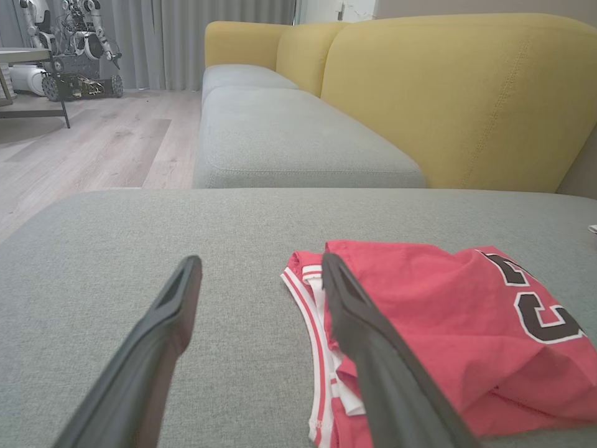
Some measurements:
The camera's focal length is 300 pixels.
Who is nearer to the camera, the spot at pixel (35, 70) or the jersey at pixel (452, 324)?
jersey at pixel (452, 324)
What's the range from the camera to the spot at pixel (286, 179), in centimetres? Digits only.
68.3
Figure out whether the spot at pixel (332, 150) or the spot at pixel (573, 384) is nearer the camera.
spot at pixel (573, 384)
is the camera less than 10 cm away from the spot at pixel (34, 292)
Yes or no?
No.
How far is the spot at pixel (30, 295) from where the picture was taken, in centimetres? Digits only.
24.6
